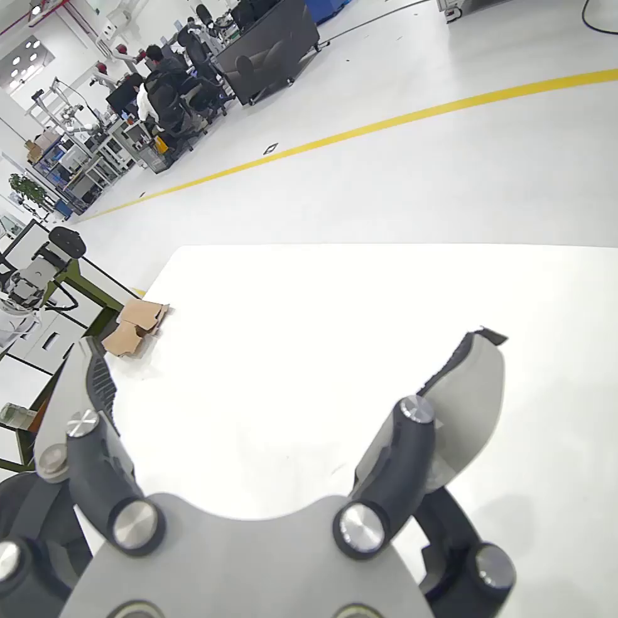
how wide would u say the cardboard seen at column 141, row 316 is 0.141 m or so.
